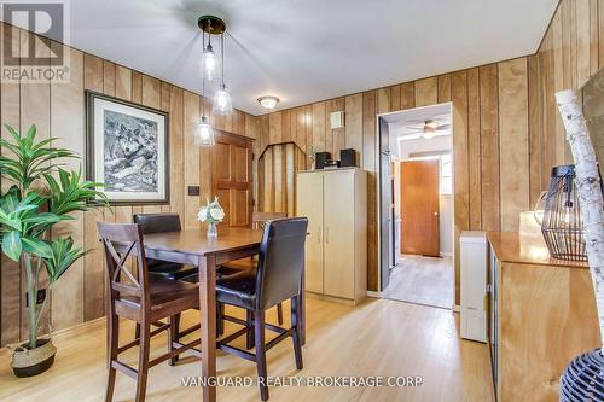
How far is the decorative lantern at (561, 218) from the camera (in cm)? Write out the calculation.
Edge pixels: (553, 166), (566, 260)
Real size ~ 38.5 cm
Size in pixels = sqrt((566 - 553)**2 + (260 - 166)**2) = 95 px
Focal length ~ 280 px
Depth = focal length * real size / size in pixels = 280 * 38.5 / 95 = 113.5 cm
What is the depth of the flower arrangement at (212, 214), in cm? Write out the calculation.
Edge pixels: (200, 207), (217, 235)
Real size ~ 26.0 cm
Size in pixels = sqrt((217 - 200)**2 + (235 - 207)**2) = 33 px
Depth = focal length * real size / size in pixels = 280 * 26.0 / 33 = 220.6 cm
